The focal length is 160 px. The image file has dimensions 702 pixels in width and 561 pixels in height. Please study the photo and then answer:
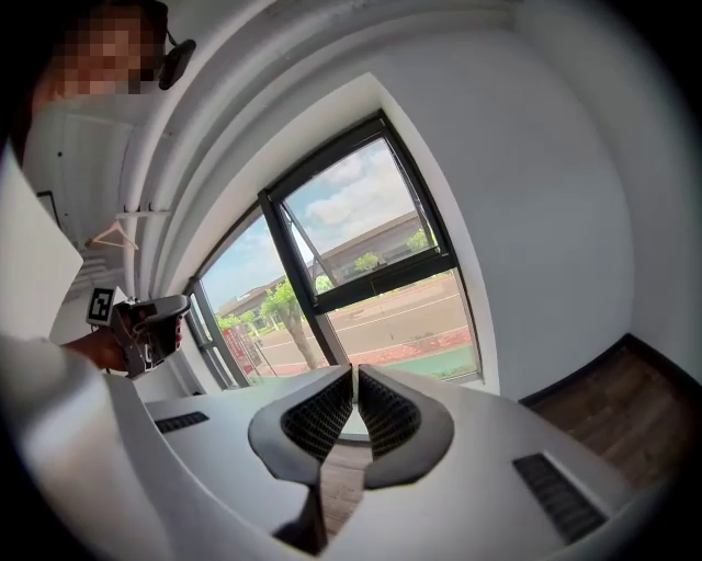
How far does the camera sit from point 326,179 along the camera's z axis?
94.4 centimetres

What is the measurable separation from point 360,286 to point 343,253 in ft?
0.80

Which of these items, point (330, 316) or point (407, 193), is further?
point (330, 316)

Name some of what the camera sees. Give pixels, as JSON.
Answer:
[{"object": "window", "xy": [363, 252]}]

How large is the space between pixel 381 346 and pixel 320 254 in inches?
29.76

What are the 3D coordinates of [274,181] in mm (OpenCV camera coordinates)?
(-539, -702, 971)

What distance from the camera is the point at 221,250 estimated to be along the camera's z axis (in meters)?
1.41

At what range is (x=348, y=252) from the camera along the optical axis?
1008 millimetres

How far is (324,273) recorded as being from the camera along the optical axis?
107.7cm

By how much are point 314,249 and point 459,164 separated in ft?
2.98

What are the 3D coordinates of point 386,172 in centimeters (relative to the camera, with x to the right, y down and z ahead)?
(19.2, -63.4, 83.4)

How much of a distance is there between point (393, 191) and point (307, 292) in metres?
0.80

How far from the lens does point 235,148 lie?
697mm

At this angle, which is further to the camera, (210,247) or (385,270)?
(210,247)

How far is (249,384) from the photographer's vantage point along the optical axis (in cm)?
185.3

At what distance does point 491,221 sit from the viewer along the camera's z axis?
0.42 meters

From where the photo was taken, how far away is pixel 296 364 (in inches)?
55.75

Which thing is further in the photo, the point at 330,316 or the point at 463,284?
the point at 330,316
